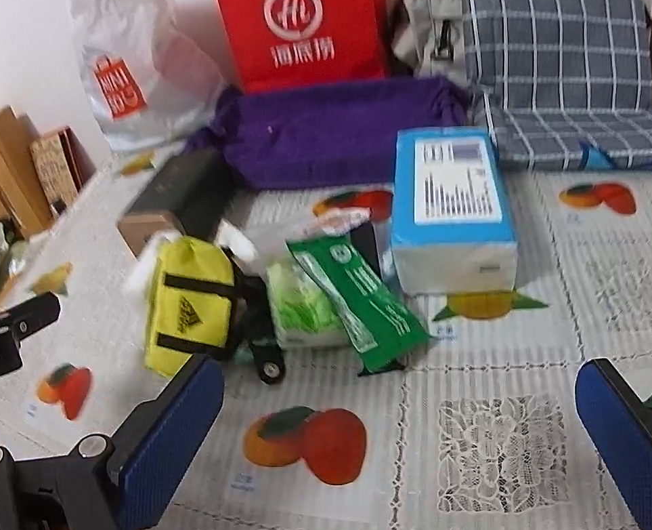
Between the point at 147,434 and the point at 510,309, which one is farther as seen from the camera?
the point at 510,309

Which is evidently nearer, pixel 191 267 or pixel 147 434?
pixel 147 434

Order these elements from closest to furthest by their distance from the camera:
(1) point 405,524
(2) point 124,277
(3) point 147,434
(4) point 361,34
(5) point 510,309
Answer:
(3) point 147,434 < (1) point 405,524 < (5) point 510,309 < (2) point 124,277 < (4) point 361,34

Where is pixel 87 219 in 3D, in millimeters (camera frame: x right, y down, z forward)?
(-348, -58, 532)

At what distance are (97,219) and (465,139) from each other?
48.6 cm

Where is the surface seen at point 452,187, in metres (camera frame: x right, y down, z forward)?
(0.097, -0.060, 0.309)

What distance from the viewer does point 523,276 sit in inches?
11.97

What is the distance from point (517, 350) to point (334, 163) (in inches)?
10.34

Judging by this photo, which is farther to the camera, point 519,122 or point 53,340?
point 519,122

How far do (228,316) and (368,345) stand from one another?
10.8 centimetres

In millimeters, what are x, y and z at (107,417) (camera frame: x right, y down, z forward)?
(-186, 126, 298)

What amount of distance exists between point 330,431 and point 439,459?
72 mm

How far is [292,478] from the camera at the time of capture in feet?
0.79

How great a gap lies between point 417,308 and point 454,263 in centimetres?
4.7

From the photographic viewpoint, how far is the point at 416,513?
20.6 centimetres

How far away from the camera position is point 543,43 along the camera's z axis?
1.355ft

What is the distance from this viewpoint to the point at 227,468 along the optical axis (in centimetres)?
25.3

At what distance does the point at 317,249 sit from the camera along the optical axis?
1.085 ft

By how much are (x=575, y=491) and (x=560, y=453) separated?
0.03 meters

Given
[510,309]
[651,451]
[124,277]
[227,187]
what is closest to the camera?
[651,451]

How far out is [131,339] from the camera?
353mm

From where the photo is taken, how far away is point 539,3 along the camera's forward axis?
0.39 meters

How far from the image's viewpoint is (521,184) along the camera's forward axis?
0.38 meters
